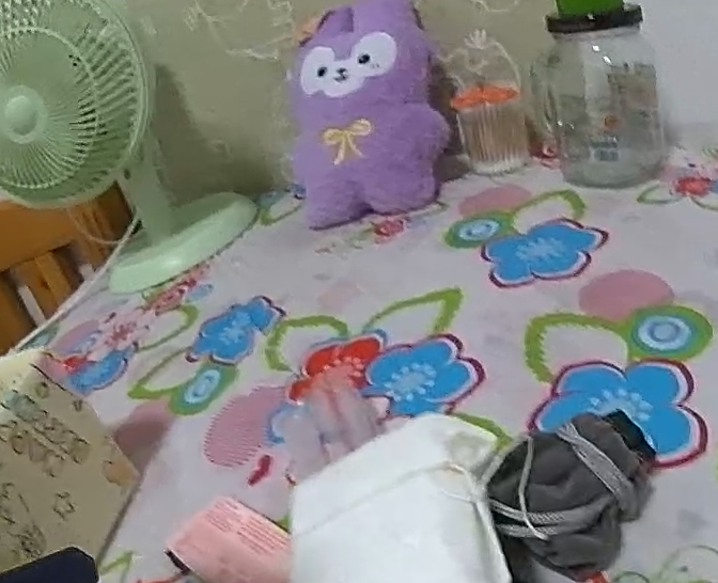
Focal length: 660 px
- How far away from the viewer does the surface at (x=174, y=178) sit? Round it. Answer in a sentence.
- That's 31 in.
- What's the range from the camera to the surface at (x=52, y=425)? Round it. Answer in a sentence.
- I'd say 12 in.
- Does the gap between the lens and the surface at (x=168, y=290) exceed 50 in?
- No.
